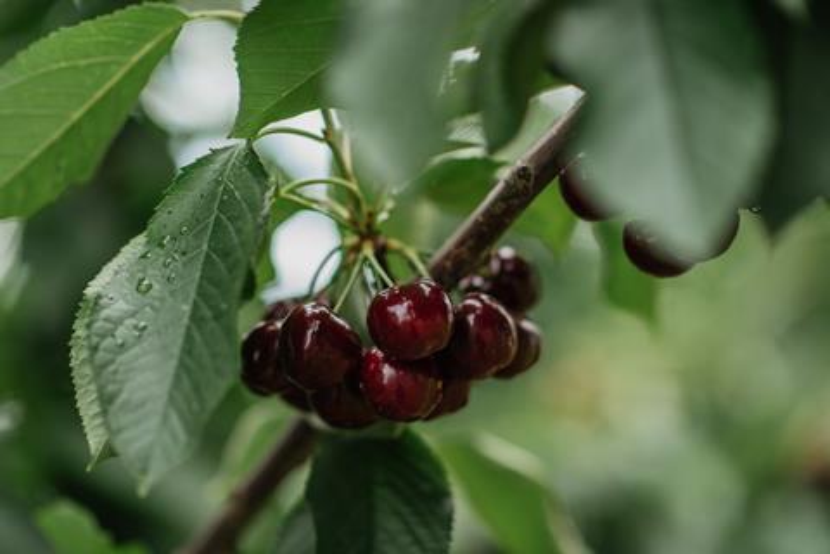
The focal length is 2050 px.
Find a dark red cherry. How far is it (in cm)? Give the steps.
Location: (319, 347)
Endpoints: (298, 307), (334, 385)
Apparent size = √((334 - 298)² + (385 - 307)²) = 86 px
Real size ≈ 2.2 cm
Distance from the camera = focal length · real size / apparent size = 2050 · 2.2 / 86 = 52.4 cm
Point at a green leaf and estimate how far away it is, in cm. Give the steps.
Location: (173, 314)
Endpoints: (121, 456), (232, 148)
Apparent size = √((232 - 121)² + (456 - 148)²) = 327 px
Real size ≈ 7.7 cm
Distance from the camera = focal length · real size / apparent size = 2050 · 7.7 / 327 = 48.3 cm
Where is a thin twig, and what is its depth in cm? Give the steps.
Location: (504, 205)
Endpoints: (438, 281), (581, 101)
Apparent size = √((581 - 438)² + (281 - 101)²) = 230 px
Real size ≈ 6.3 cm
Distance from the camera = focal length · real size / apparent size = 2050 · 6.3 / 230 = 56.2 cm
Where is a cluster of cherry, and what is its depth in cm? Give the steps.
Location: (402, 348)
Endpoints: (242, 380), (529, 321)
Apparent size = √((529 - 242)² + (380 - 321)²) = 293 px
Real size ≈ 7.8 cm
Distance from the camera = focal length · real size / apparent size = 2050 · 7.8 / 293 = 54.6 cm
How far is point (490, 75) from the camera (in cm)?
45.2
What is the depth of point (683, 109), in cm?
41.0
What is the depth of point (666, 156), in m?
0.402
